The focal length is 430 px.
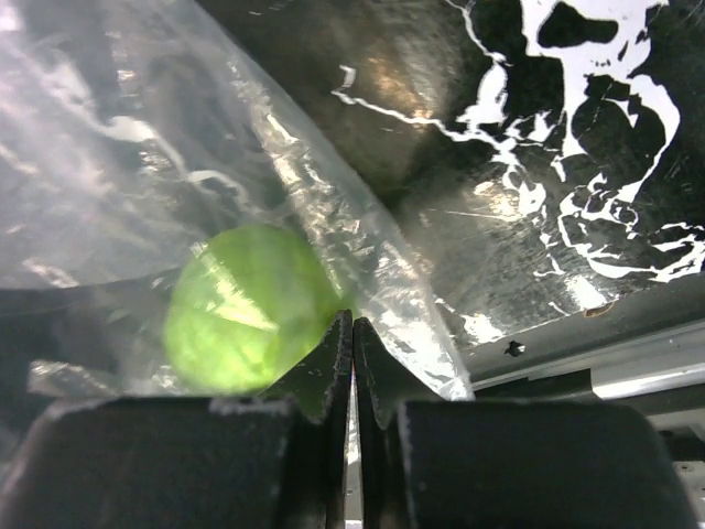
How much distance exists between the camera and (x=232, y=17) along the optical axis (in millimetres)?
132

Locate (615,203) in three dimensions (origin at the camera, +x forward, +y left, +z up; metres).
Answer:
(0.132, -0.080, 0.020)

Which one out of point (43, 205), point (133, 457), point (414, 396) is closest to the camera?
point (133, 457)

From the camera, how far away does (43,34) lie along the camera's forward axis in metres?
0.161

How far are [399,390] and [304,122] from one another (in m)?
0.102

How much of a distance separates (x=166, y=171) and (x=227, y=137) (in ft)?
0.141

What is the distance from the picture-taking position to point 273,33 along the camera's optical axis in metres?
0.132

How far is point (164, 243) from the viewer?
22.4cm

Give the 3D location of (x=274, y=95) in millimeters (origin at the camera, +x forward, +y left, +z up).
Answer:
(145, 28, 59)

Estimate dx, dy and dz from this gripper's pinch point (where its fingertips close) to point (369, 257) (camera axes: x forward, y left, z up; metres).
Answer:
(0.026, -0.007, 0.024)

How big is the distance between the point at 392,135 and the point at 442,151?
0.67 inches

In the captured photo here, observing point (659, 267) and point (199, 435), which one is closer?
point (199, 435)

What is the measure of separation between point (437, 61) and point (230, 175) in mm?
95

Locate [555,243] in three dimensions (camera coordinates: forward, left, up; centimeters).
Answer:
(14.8, -6.9, 0.9)

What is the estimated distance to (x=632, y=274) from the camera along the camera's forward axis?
0.481 ft

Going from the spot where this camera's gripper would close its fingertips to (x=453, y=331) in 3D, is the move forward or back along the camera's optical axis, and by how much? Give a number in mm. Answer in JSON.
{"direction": "forward", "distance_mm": 48}

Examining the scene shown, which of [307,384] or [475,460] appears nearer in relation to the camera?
[475,460]

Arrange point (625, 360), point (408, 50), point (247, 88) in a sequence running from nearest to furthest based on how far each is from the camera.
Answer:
point (408, 50)
point (247, 88)
point (625, 360)

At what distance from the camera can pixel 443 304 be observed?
0.187m

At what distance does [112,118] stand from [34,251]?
155 millimetres

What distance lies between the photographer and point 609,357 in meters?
0.184

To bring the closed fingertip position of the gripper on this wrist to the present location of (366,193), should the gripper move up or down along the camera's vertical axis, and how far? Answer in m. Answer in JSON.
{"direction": "up", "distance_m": 0.047}

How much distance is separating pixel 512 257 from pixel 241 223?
0.115 meters

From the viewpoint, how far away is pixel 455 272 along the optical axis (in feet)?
0.566

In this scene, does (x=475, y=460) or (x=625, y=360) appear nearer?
(x=475, y=460)

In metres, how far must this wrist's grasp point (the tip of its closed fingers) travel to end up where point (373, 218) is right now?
0.043

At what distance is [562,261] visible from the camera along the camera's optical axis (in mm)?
153
